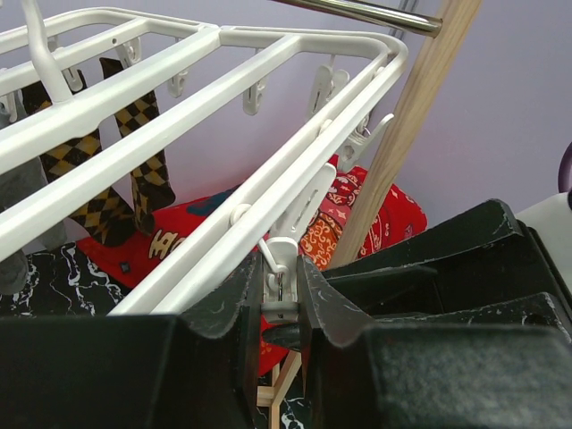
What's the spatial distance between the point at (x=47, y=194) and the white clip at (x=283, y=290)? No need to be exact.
roughly 10 centimetres
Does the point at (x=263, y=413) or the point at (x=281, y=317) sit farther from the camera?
the point at (x=263, y=413)
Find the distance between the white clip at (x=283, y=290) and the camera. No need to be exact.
roughly 14 centimetres
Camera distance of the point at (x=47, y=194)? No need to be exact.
roughly 14 centimetres
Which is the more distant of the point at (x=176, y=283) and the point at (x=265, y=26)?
the point at (x=265, y=26)
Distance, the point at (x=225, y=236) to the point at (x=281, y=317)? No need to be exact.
roughly 4 centimetres
